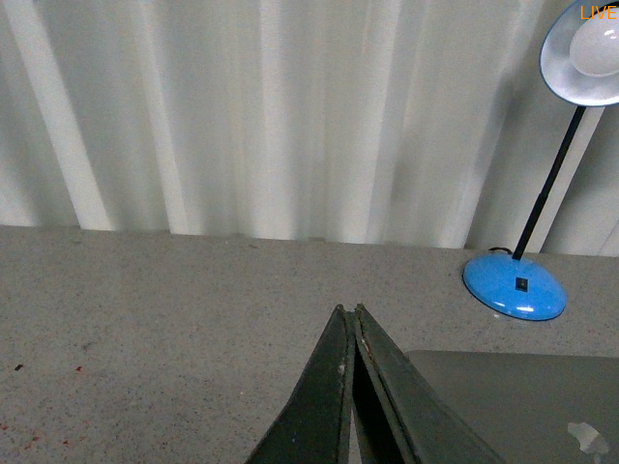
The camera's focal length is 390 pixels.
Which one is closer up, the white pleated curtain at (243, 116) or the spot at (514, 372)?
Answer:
The spot at (514, 372).
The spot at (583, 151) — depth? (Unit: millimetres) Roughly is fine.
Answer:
550 mm.
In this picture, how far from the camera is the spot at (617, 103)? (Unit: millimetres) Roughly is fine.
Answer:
394 mm.
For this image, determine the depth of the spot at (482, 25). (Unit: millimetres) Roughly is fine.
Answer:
487 mm.
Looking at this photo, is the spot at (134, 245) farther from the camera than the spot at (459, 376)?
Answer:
Yep.
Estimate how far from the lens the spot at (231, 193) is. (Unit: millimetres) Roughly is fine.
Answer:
640 mm.
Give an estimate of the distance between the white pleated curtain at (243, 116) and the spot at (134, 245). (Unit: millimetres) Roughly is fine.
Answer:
271 mm.
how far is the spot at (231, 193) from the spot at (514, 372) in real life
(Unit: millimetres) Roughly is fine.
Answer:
472 mm.
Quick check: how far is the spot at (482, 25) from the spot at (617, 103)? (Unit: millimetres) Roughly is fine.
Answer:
189 mm.
